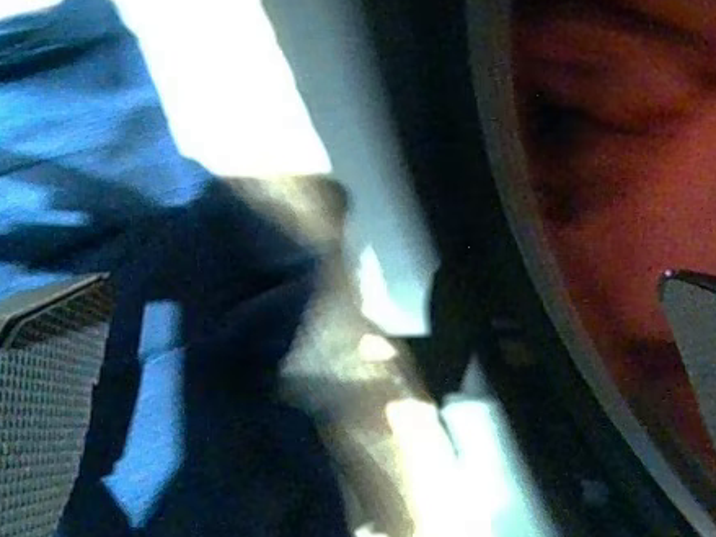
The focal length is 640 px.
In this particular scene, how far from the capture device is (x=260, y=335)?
0.538 ft

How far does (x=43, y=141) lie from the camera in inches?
6.16

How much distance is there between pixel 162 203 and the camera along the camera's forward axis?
0.162 meters

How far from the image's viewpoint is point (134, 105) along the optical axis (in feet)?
0.529

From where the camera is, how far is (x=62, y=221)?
15.8 cm

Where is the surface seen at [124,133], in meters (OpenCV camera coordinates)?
(-0.060, -0.035, 0.161)

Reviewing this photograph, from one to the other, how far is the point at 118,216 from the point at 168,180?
0.051 ft

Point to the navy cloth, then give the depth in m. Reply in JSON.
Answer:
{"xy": [10, 167], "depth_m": 0.155}

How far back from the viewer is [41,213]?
0.514 feet

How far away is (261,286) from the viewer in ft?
0.541

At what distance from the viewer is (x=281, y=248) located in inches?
6.45

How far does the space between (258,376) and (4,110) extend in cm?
9.3

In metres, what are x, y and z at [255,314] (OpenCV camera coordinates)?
(-0.026, 0.012, 0.164)

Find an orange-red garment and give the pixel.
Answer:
(692, 137)
